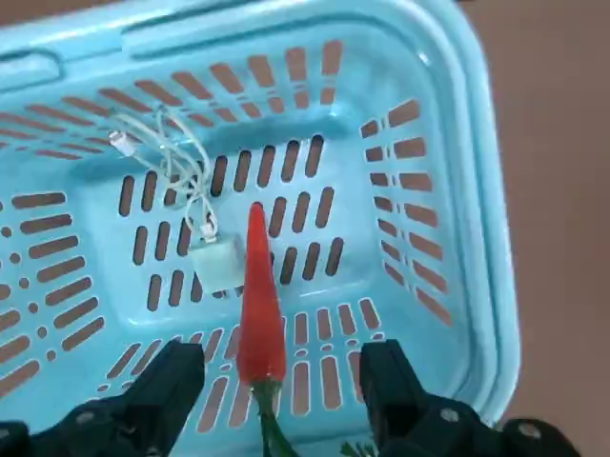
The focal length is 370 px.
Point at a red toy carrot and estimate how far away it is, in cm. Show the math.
Pixel: (261, 349)
Edge pixels: (240, 333), (282, 329)
Apparent size = sqrt((282 - 240)^2 + (333 - 329)^2) = 42 px
Physical size: about 2.9 cm
Distance from the camera = focal length * physical size / apparent size = 370 * 2.9 / 42 = 25.5 cm
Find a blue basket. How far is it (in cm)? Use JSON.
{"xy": [341, 114], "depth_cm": 31.4}
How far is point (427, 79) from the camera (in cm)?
16.2
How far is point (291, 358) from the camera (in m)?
0.269
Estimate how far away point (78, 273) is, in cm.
31.5
